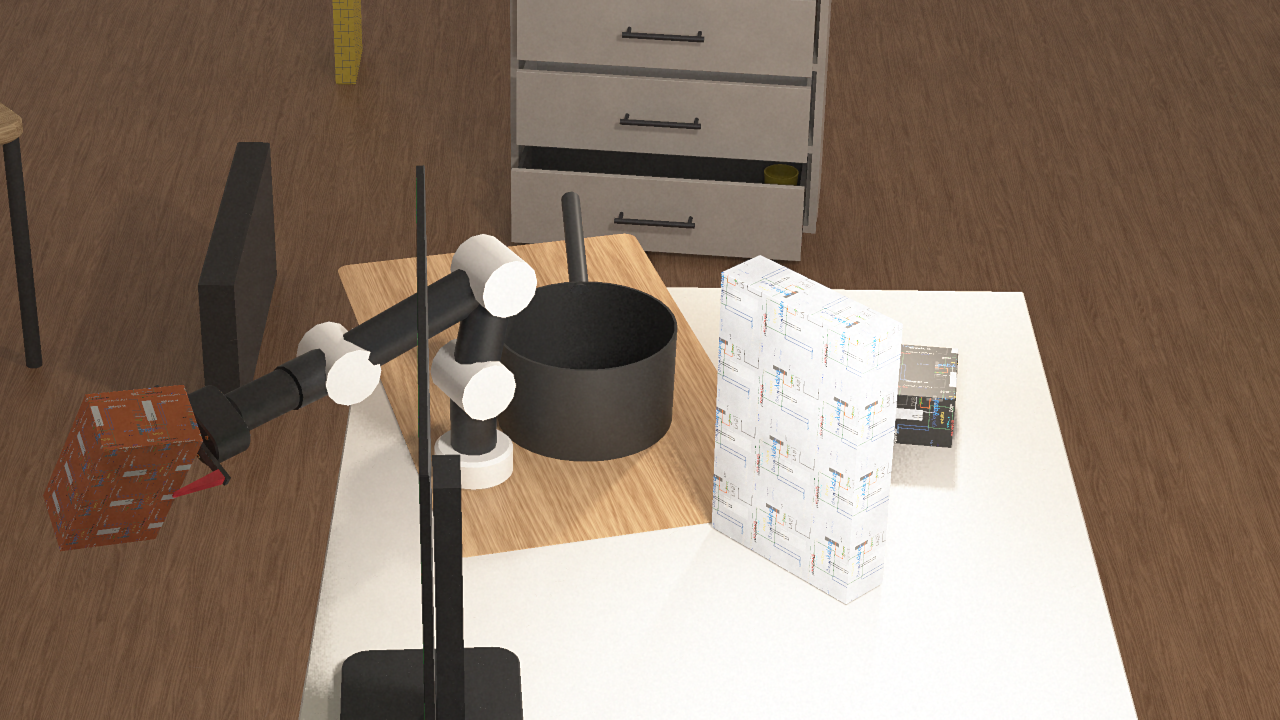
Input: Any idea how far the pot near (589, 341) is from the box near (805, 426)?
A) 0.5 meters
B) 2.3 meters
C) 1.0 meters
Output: A
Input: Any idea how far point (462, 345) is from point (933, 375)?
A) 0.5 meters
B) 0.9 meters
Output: A
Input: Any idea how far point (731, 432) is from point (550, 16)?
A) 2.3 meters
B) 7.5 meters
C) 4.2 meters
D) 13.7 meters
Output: A
